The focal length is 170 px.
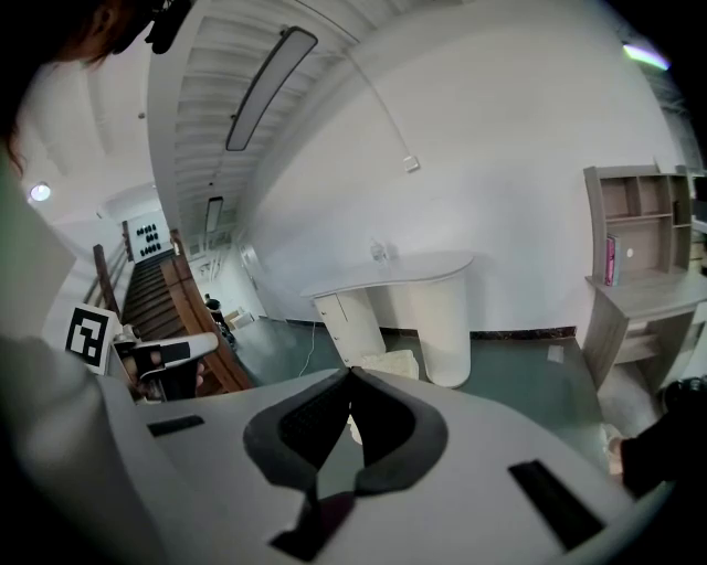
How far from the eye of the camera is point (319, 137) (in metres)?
1.150

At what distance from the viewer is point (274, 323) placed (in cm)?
318.2

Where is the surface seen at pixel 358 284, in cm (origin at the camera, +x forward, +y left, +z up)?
(88.2, -2.4, -0.2)

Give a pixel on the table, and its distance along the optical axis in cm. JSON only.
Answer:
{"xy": [444, 320], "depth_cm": 69.3}

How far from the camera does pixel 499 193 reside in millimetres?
671

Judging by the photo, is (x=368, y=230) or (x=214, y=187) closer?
(x=368, y=230)

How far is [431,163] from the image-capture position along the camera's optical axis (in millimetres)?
824

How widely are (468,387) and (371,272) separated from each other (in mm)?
914

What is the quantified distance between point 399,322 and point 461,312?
79.0 centimetres

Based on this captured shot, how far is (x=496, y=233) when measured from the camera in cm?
76.3

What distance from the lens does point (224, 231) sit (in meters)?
2.873

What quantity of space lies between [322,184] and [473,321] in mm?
1650

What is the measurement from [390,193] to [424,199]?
0.240 m

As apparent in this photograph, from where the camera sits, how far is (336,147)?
3.654 feet

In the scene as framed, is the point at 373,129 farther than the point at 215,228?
No

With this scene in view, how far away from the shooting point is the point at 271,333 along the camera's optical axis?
106.43 inches

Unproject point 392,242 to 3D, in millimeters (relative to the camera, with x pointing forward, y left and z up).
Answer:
(1188, -285, 306)

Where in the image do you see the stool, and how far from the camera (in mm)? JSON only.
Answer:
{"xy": [389, 361], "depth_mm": 720}

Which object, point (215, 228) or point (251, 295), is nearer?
point (215, 228)
